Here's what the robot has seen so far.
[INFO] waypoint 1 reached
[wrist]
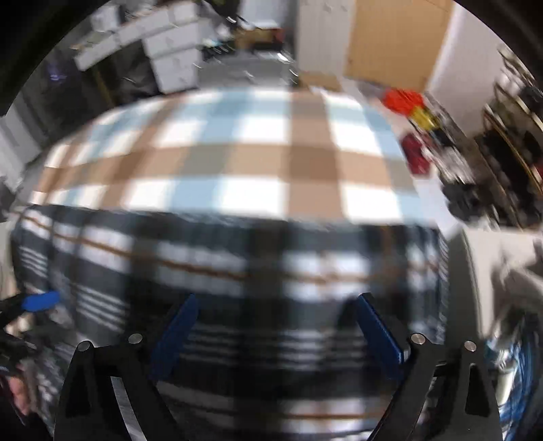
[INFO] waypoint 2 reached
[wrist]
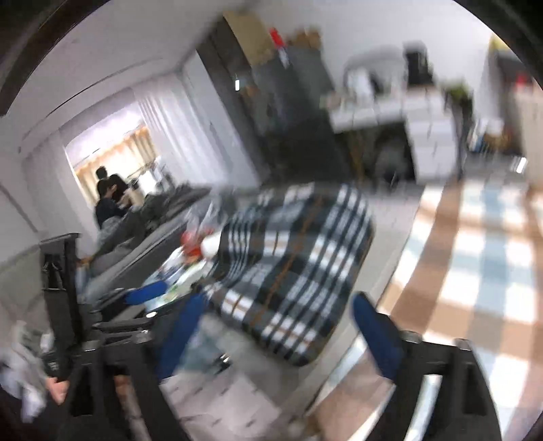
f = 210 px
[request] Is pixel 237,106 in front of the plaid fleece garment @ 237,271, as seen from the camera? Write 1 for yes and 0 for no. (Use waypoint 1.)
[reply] 0
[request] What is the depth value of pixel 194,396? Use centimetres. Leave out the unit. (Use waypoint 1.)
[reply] 10.5
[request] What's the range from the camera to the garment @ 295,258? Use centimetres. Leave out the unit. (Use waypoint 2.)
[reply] 22.3
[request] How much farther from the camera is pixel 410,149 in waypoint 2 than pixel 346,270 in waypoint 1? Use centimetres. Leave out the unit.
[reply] 102.7
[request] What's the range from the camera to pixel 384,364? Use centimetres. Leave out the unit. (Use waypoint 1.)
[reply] 7.1
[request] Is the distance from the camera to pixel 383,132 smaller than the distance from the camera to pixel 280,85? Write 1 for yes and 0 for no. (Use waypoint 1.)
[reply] 1
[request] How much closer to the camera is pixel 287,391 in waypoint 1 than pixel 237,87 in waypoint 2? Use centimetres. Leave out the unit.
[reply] 175.4
